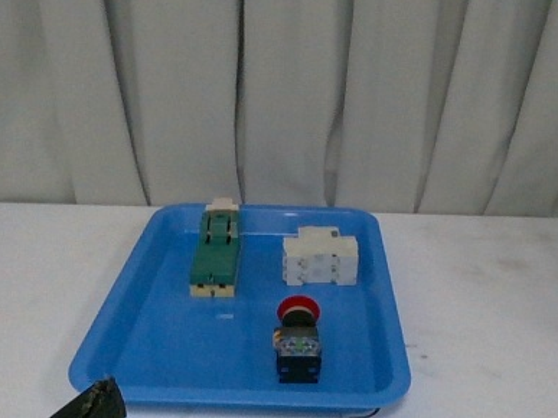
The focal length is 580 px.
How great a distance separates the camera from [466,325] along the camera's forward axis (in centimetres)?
53.3

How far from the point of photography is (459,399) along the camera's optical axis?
44.5 centimetres

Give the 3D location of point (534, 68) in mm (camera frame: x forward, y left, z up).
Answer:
(630, -276, 151)

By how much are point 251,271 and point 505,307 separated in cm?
26.3

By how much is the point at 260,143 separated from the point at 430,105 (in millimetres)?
200

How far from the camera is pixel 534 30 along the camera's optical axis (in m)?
0.627

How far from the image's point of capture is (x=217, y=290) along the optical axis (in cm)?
56.6

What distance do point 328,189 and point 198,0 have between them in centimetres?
26.1

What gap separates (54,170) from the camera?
0.721 metres

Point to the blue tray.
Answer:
(152, 345)

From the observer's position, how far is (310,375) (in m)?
0.450

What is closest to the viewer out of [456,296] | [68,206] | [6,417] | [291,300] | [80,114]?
[6,417]

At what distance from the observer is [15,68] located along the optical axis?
65.9cm

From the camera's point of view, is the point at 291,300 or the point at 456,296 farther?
the point at 456,296

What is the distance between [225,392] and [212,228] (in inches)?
9.41

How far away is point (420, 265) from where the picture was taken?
0.630m

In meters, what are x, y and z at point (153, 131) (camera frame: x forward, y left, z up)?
(0.681, 0.145, 0.088)

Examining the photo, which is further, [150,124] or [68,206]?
[68,206]
